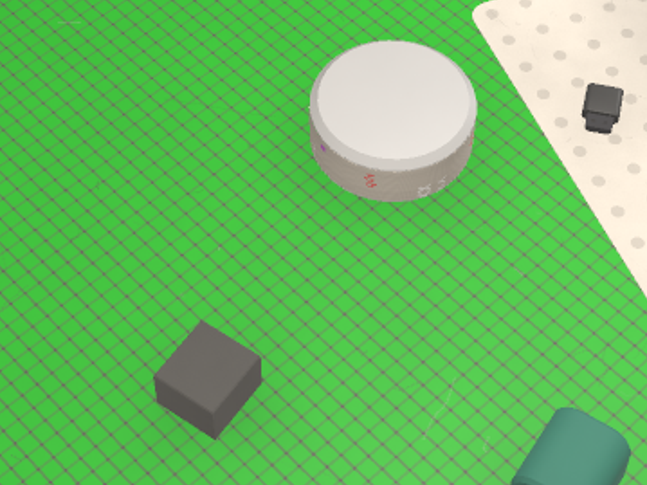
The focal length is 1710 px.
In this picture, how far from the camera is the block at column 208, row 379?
78.7 centimeters
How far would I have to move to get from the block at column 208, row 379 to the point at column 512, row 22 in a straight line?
28.8 centimeters
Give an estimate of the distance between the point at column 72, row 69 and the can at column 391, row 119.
18.5 centimeters
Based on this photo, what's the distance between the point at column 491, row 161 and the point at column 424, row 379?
13.5 centimeters
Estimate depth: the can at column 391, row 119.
86.0 centimeters
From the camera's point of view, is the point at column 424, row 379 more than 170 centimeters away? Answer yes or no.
no
